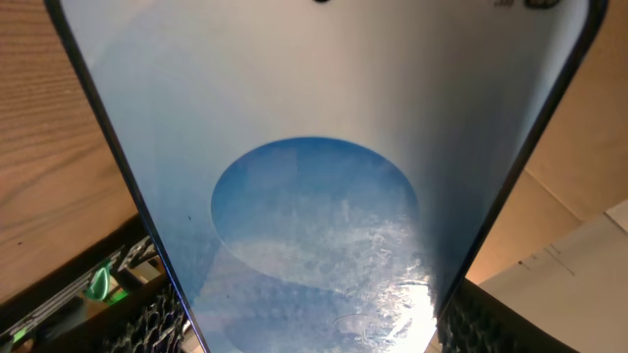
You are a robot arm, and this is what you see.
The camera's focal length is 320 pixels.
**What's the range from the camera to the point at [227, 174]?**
2.5 inches

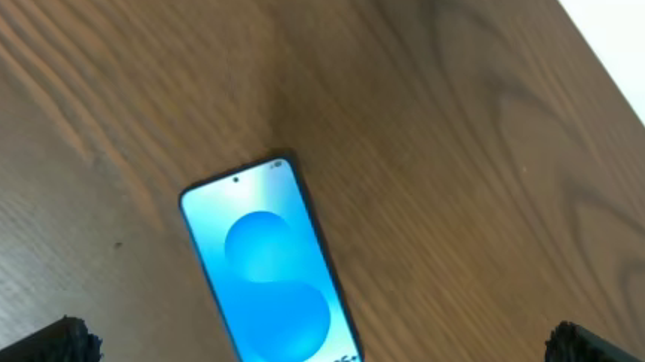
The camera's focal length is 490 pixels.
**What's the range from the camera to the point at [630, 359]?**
3.0 inches

